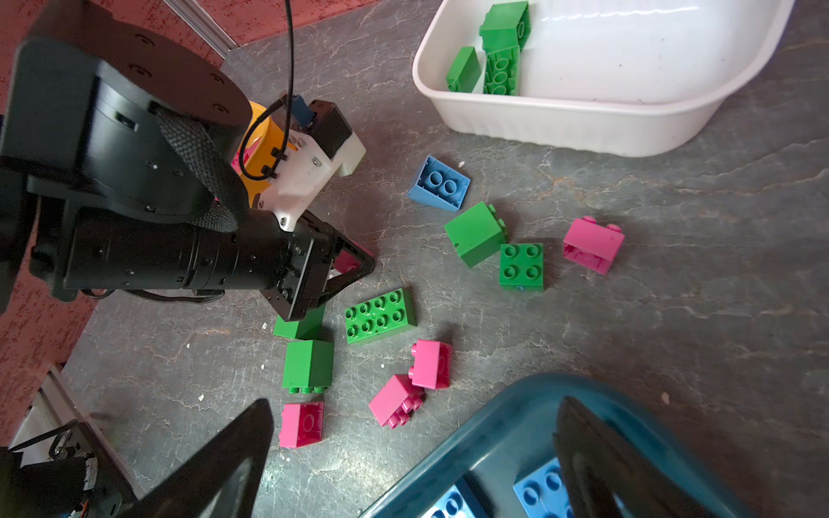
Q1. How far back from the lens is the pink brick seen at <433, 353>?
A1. About 219 mm.

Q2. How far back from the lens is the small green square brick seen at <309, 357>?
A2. About 266 mm.

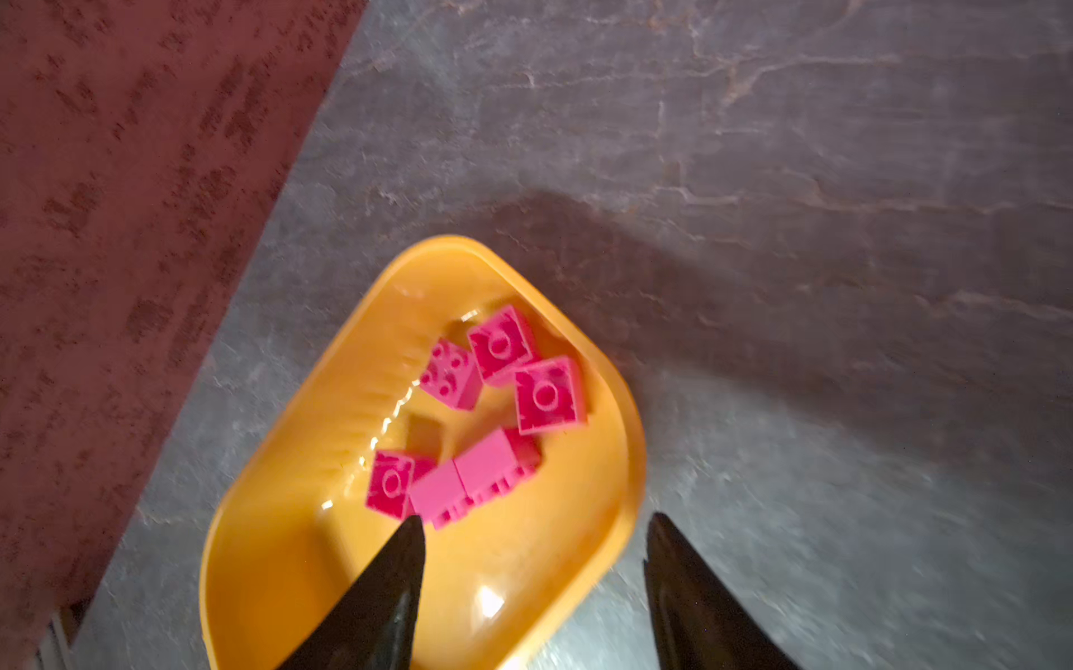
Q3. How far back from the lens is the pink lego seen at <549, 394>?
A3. About 190 mm.

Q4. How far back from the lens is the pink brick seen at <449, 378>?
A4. About 218 mm.

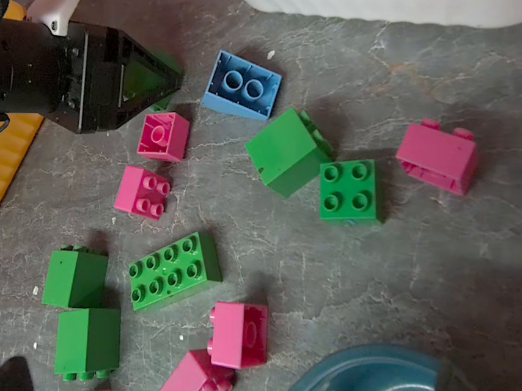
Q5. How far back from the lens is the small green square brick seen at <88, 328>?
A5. About 287 mm.

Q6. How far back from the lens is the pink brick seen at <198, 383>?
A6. About 232 mm.

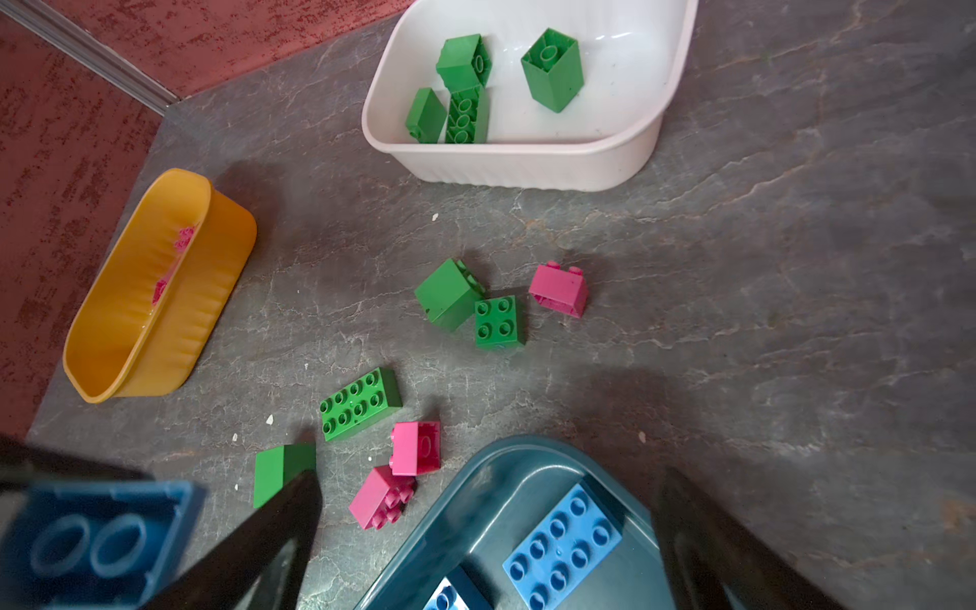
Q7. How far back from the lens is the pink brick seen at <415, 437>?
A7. About 231 mm.

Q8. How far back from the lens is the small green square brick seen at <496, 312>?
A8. About 246 mm.

